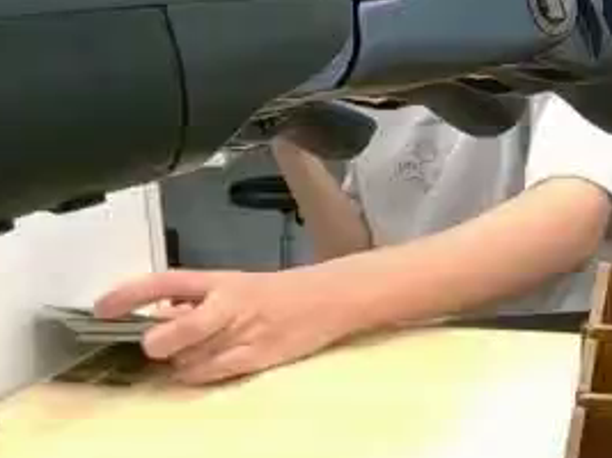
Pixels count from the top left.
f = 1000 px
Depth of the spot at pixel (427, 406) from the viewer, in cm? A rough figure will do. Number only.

48

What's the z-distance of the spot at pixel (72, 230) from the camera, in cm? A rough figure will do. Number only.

59

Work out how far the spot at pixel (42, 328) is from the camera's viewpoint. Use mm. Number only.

568

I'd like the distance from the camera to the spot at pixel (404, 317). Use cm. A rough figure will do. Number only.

59

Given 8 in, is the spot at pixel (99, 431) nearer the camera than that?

Nope

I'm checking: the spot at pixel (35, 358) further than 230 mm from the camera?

Yep

